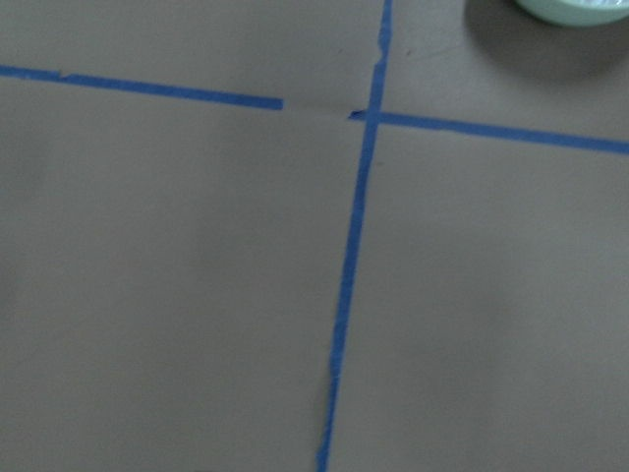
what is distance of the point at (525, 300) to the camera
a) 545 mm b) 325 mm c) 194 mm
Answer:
b
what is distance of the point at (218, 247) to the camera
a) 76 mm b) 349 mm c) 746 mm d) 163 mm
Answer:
b
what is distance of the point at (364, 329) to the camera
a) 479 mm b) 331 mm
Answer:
b
